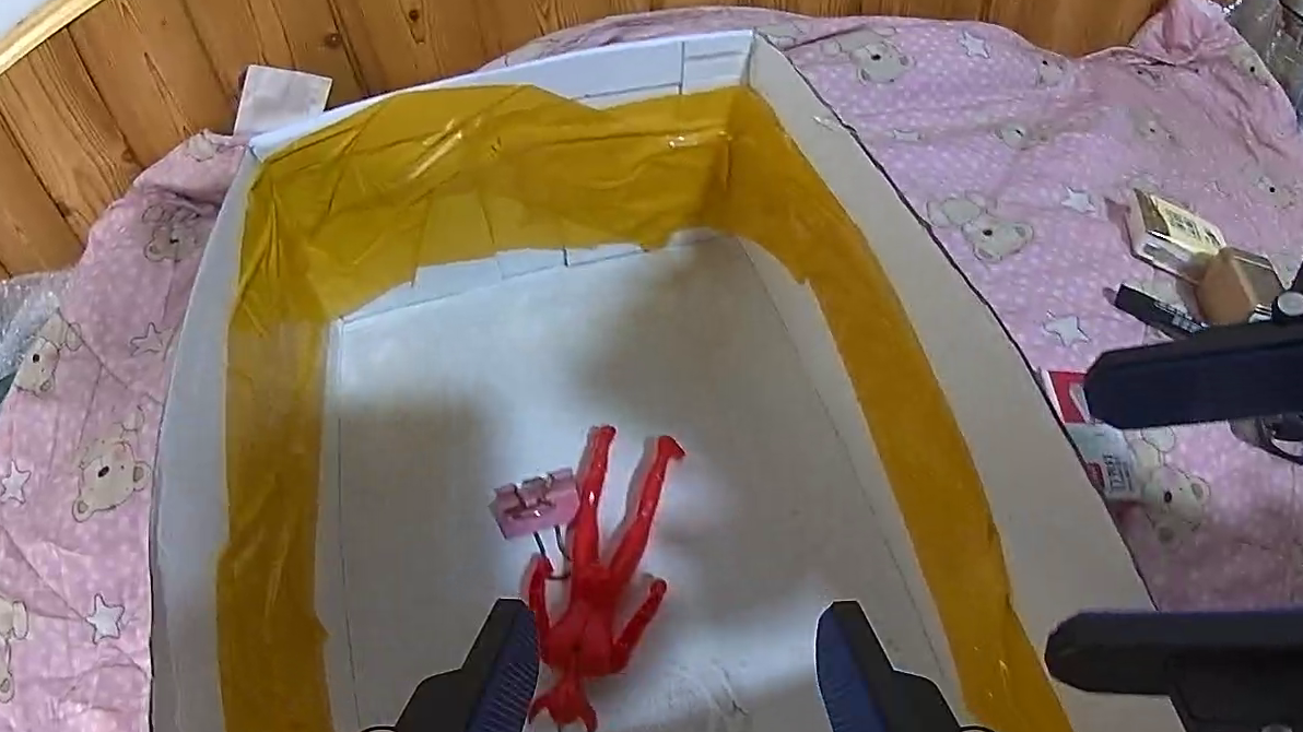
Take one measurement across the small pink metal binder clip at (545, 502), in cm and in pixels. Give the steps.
Actual size ≈ 3.4 cm
Edge pixels: (494, 517), (577, 494)
Apparent size = √((577 − 494)² + (517 − 494)²) = 86 px
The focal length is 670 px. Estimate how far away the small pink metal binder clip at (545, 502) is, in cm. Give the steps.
Distance = focal length × actual size / apparent size = 670 × 3.4 / 86 = 26.5 cm
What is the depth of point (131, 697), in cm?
22.1
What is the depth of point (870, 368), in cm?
23.3
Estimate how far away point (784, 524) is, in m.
0.259
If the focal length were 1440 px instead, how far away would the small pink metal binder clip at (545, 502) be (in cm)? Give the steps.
Distance = focal length × actual size / apparent size = 1440 × 3.4 / 86 = 56.9 cm
